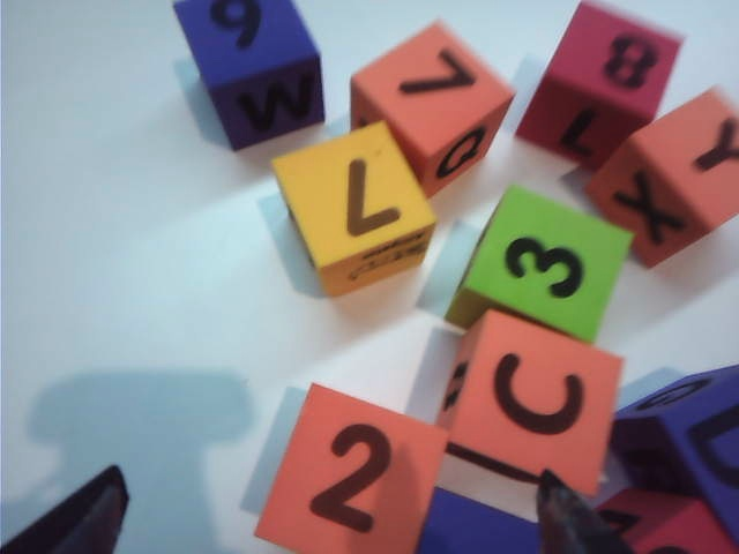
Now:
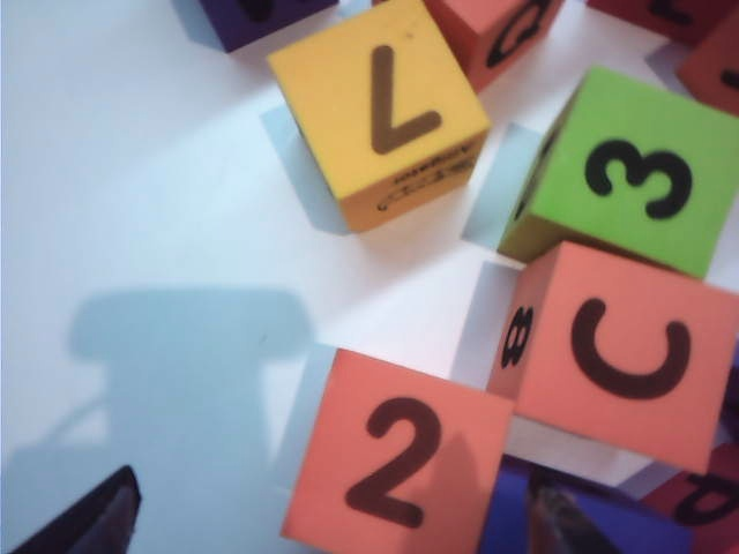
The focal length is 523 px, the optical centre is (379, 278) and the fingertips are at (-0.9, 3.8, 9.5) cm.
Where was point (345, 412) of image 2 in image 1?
[314, 435]
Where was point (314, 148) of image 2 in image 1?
[302, 228]
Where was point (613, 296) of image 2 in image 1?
[525, 353]
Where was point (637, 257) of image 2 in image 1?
[543, 325]
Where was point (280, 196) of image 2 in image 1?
[268, 265]
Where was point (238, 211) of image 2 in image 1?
[233, 274]
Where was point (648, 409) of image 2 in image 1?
[551, 442]
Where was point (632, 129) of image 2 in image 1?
[540, 231]
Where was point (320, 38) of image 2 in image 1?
[312, 150]
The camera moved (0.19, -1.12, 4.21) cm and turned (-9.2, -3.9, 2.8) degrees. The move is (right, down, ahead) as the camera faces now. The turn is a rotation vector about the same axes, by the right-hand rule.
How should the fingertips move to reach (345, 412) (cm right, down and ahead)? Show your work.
Match in image 1: (314, 435)
Lens distortion: small
With the camera's turn undone = (314, 435) rotated by (9.2, 3.9, -2.8) degrees = (357, 348)
Disparity in y = 348 - 412 = -64 px
Pixels from centre = 348 - 278 = 70 px
Depth = (focal length * move down - pixels from centre * move ahead) / disparity = (523 * (-1.12) - 70 * 4.21) / (-64) = (-585.76 - 294.7) / (-64) = -880.46 / (-64) = 13.8 cm
Right of the camera = (x - centre x) * depth / focal length = (345 - 379) * 13.8 / 523 = -0.9 cm
Down from the camera = (y - centre y) * depth / focal length = (412 - 278) * 13.8 / 523 = 3.5 cm
From the fingertips = (right, down, depth) - fingertips = (-0.9, 3.5, 13.8) - (-0.9, 3.8, 9.5) = (0.0, -0.3, 4.3) cm
If I closed now, would that point be between the fingertips? no
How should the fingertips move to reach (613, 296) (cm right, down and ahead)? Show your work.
Match in image 1: (525, 353)
Lens distortion: small
With the camera's turn undone = (525, 353) rotated by (9.2, 3.9, -2.8) degrees = (564, 261)
Disparity in x = 564 - 613 = -49 px
Pixels from centre = 564 - 379 = 185 px
Depth = (focal length * move right - pixels from centre * move ahead) / disparity = (523 * 0.19 - 185 * 4.21) / (-49) = (99.37 - 778.85) / (-49) = -679.48 / (-49) = 13.9 cm
Right of the camera = (x - centre x) * depth / focal length = (613 - 379) * 13.9 / 523 = 6.2 cm
Down from the camera = (y - centre y) * depth / focal length = (296 - 278) * 13.9 / 523 = 0.5 cm
From the fingertips = (right, down, depth) - fingertips = (6.2, 0.5, 13.9) - (-0.9, 3.8, 9.5) = (7.1, -3.3, 4.4) cm
If I closed now, would that point be between the fingertips? no
